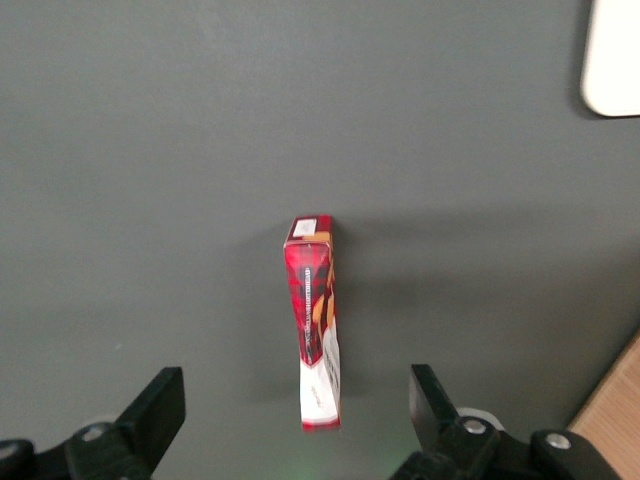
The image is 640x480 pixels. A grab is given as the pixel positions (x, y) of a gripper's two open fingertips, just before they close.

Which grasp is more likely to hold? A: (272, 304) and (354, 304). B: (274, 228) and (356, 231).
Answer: A

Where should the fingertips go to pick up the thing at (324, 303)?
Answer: [[289, 333], [343, 330]]

